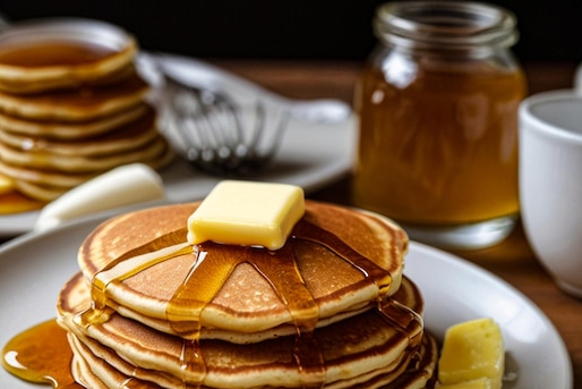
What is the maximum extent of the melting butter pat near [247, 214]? 1.5 inches
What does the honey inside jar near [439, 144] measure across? 2.8 inches
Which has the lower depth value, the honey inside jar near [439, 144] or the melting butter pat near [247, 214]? the melting butter pat
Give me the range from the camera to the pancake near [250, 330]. 17.8 inches
